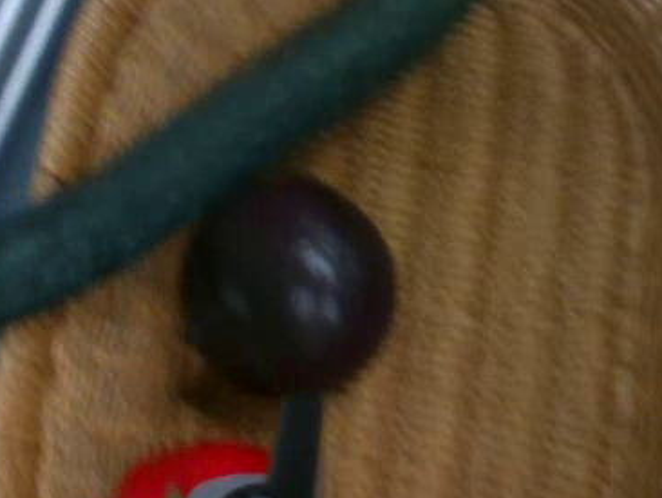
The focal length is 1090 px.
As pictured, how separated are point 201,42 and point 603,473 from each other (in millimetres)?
233

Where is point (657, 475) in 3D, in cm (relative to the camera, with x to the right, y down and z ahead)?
(11.3, 7.8, 37.6)

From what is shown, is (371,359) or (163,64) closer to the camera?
(371,359)

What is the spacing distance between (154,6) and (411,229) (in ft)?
0.44

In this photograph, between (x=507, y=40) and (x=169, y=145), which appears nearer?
(x=169, y=145)

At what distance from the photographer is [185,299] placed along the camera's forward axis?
15.35 inches

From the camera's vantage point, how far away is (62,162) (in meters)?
0.41

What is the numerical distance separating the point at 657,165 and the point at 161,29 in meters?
0.20

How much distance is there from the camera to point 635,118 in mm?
417

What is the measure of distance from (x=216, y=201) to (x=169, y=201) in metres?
0.02

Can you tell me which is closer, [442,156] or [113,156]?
[113,156]

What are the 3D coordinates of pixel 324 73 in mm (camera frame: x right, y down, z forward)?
(-2, -65, 404)

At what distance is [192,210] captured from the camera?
39.1 centimetres

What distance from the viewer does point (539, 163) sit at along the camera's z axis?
0.43m

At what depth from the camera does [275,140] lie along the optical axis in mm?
399

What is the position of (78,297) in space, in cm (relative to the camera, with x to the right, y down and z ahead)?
(-8.8, 1.7, 39.1)

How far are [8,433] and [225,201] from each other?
110mm

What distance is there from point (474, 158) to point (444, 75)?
0.128ft

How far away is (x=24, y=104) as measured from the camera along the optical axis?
2.109ft

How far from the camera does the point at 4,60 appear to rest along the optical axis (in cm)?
63.2

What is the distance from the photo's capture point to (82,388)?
416 millimetres
